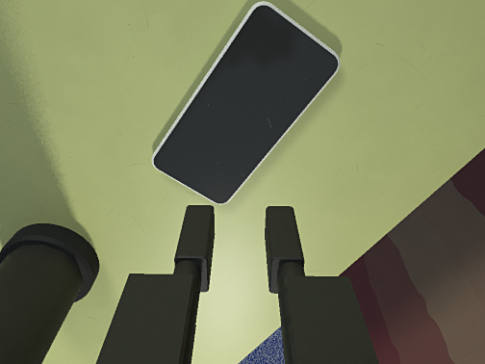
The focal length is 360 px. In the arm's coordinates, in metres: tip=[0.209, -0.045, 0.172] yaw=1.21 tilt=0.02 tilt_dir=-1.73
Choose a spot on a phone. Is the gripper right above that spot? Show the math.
Phone: at (246, 103)
Spot straight below the gripper: (246, 103)
Error right in the image ≈ 0.000 m
Error up in the image ≈ -0.001 m
Image right, in the arm's axes = (cos(yaw), sin(yaw)) = (cos(1.21), sin(1.21)) = (0.353, 0.936)
Image up, in the arm's axes = (-sin(yaw), cos(yaw)) = (-0.936, 0.353)
Move = error right × image right + error up × image up = 0.000 × (0.353, 0.936) + (-0.001) × (-0.936, 0.353) = (0.001, 0.000) m
Target = tip + move = (0.209, -0.045) + (0.001, 0.000) = (0.210, -0.045) m
Length of the move = √(0.001² + 0.000²) = 0.001 m
Lined up (within 0.02 m)? 0.001 < 0.02, so yes
